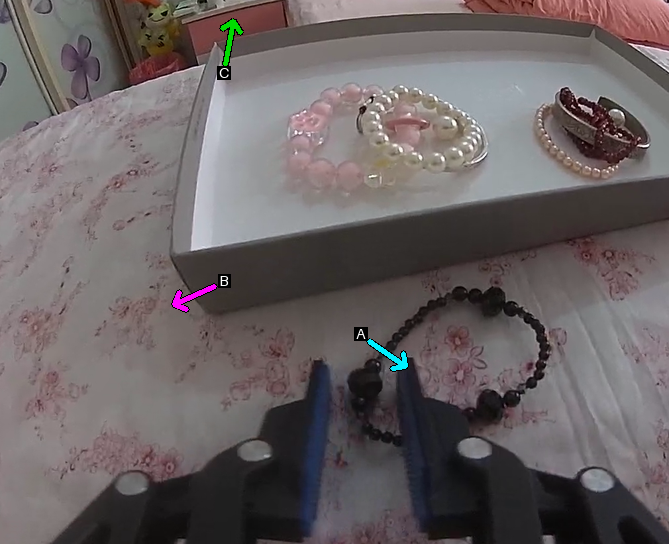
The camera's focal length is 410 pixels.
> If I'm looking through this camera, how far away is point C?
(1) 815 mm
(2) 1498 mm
2
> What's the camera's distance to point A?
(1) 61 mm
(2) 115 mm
2
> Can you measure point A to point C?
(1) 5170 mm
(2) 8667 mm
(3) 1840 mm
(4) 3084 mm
3
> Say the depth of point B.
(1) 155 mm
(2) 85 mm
1
